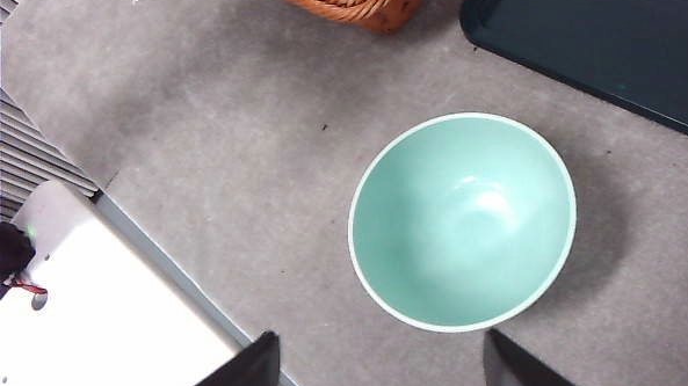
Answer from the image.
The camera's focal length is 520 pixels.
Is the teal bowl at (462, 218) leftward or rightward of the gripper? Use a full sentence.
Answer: To grasp the teal bowl at (462, 218), the jaws have to slide right.
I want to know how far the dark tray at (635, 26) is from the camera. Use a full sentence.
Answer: From the viewpoint of this photo, the dark tray at (635, 26) is 32.1 cm away.
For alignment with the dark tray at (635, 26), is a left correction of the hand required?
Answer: no
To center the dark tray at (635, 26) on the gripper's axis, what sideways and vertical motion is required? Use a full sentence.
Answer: Aligning the claw with the dark tray at (635, 26) in the tool frame takes 15.5 cm right and 6.8 cm up.
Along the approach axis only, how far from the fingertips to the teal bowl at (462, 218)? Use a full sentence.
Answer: The axial distance from the jaws to the teal bowl at (462, 218) is 20.2 cm.
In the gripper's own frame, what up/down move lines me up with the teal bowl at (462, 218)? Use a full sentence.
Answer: The up/down move of the end effector in its own frame that lines it up with the teal bowl at (462, 218) is 4.4 cm down.
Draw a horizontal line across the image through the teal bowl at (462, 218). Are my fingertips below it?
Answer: Yes.
